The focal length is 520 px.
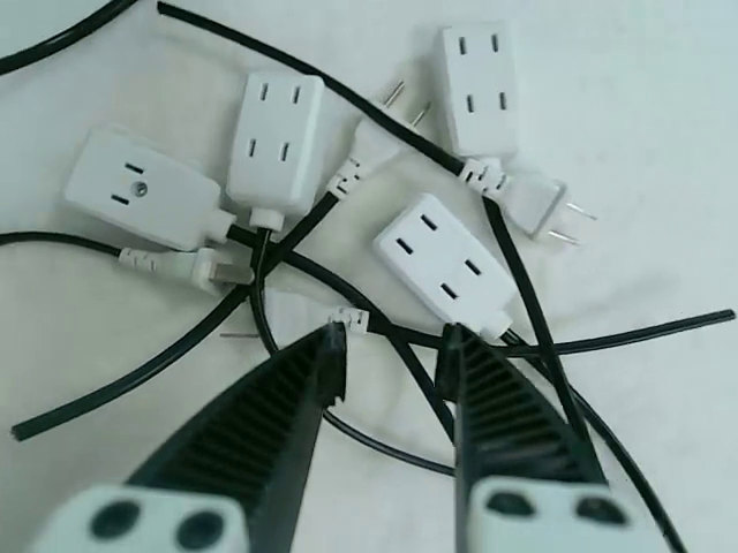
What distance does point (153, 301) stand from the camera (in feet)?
0.638

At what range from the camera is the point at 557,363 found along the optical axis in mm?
186

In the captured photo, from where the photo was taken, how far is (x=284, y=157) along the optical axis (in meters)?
0.184

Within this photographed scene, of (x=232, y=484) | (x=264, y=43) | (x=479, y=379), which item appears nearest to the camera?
(x=232, y=484)

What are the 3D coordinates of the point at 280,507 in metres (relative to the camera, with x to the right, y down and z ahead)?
(-0.017, 0.040, 0.090)

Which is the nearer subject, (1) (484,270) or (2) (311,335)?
(2) (311,335)

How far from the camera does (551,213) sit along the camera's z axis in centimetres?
19.1

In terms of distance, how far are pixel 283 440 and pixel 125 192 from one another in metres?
0.124

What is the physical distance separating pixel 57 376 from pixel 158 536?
0.148m

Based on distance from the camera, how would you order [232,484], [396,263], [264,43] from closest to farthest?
1. [232,484]
2. [396,263]
3. [264,43]

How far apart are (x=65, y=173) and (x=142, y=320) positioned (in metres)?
0.064

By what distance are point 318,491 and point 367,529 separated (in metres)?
0.022

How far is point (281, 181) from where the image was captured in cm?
17.9

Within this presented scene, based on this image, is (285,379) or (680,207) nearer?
(285,379)

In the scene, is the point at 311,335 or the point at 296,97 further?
the point at 296,97

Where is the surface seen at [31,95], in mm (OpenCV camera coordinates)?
(-135, -71, 202)

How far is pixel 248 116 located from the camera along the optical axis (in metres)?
0.185

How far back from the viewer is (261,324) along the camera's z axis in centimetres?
18.4

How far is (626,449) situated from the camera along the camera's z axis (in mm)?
198

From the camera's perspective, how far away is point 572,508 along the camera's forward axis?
0.245 ft

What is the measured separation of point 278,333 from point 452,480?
0.277 feet

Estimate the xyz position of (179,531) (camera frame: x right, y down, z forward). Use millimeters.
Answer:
(-27, 34, 70)
